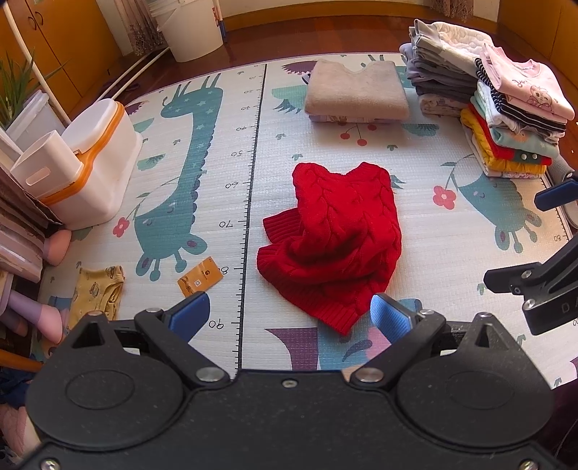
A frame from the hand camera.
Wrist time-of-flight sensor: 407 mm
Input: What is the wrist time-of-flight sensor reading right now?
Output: The wrist time-of-flight sensor reads 407 mm.
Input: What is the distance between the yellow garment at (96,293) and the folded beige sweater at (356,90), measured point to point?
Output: Approximately 0.769 m
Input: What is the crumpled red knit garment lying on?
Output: The patterned mat
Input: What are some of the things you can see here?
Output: Red knit garment, folded clothes, patterned mat, orange card, white bucket
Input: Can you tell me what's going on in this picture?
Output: A black robotic gripper is held over a cartoon-patterned mat with a crumpled red knit garment and several folded clothes on it.
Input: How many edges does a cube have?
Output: Twelve edges
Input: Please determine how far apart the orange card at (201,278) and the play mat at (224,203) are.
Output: Approximately 0.175 m
